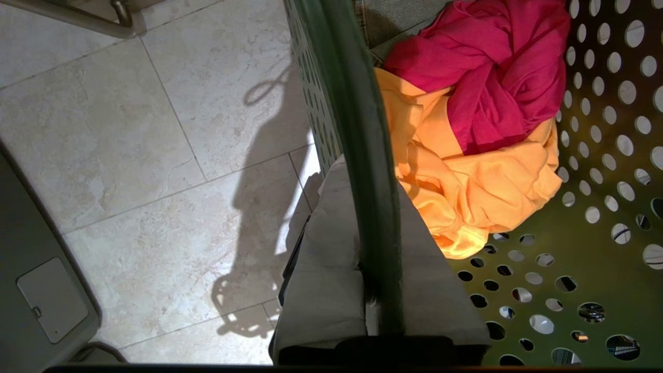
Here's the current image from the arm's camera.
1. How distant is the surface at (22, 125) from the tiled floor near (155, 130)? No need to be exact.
Approximately 31 centimeters.
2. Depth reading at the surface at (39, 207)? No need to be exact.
Approximately 85 centimeters.
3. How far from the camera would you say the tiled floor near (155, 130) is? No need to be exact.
Approximately 81 centimeters.
